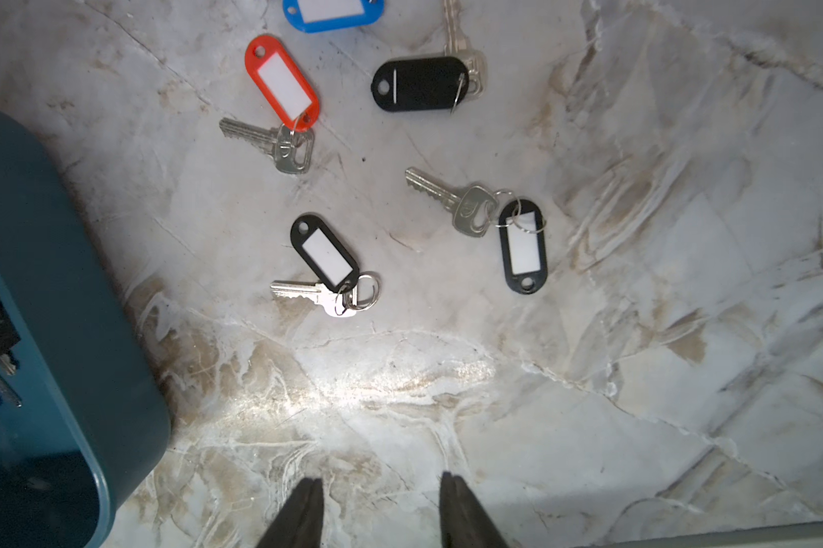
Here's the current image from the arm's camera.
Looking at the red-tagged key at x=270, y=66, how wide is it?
0.8 in
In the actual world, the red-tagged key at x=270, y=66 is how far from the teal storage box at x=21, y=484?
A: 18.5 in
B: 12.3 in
B
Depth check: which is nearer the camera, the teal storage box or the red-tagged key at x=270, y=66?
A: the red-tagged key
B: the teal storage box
A
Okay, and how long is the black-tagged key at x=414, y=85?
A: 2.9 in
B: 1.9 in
B
